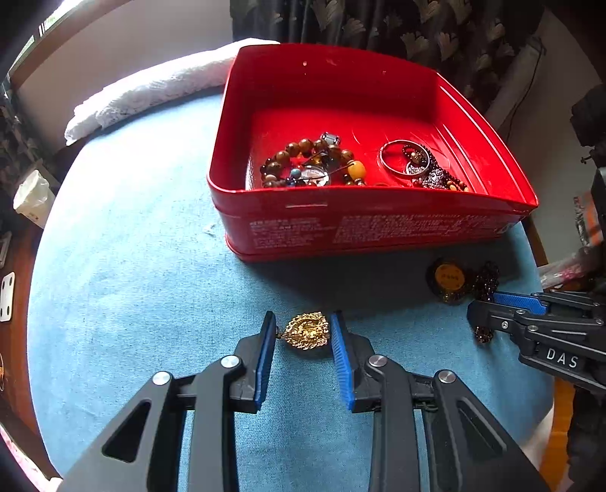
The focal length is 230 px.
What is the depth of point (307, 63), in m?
0.199
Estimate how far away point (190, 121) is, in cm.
20.0
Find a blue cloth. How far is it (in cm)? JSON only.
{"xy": [139, 287], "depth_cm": 13.0}
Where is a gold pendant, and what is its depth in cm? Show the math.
Position in the image: (306, 332)
Edge pixels: (299, 314), (307, 349)
Apparent span = √((307 - 299)² + (349 - 314)²) = 36 px
Physical span ≈ 2.0 cm
Depth = focal length × physical span / apparent span = 230 × 2.0 / 36 = 12.8 cm
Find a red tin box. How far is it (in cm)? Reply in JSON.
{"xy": [285, 93], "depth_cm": 23.0}
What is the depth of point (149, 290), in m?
0.130
